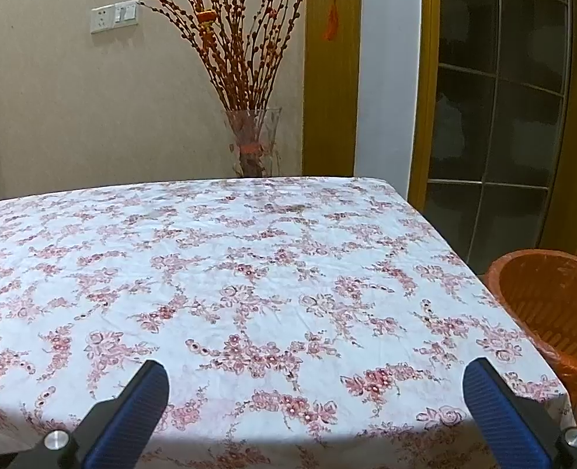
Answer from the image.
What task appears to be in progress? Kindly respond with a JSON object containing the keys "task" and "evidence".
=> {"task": "unclear", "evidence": "The gripper fingers are open and hold nothing, and no object lies on the surface directly in front of them."}
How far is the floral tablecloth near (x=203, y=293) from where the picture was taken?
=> 0.344 m.
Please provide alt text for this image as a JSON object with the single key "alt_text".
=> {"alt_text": "A table covered with a pink-and-white floral cloth, with a clear vase of reddish branches behind it, a brown basket at the right, and gripper fingers in the lower corners."}
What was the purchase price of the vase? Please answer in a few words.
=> The photo cannot show that.
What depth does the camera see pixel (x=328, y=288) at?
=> 0.353 m.
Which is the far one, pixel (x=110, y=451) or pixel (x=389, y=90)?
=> Pixel (x=389, y=90).
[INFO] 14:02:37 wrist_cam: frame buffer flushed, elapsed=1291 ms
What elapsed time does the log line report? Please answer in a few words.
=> 1291 ms
